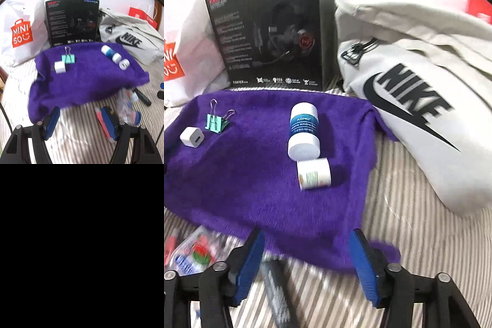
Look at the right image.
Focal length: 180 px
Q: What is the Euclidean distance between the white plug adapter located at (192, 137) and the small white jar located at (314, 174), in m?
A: ~0.205 metres
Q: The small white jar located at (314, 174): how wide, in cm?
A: Probably around 3.1 centimetres.
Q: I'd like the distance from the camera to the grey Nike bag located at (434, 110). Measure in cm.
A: I'd estimate 13.0 centimetres.
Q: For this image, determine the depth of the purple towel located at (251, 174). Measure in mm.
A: It's 209 millimetres away.
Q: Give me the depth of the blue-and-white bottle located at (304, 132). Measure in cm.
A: Roughly 18.8 centimetres from the viewpoint.
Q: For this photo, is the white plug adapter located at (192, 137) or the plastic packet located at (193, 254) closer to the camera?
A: The plastic packet is nearer.
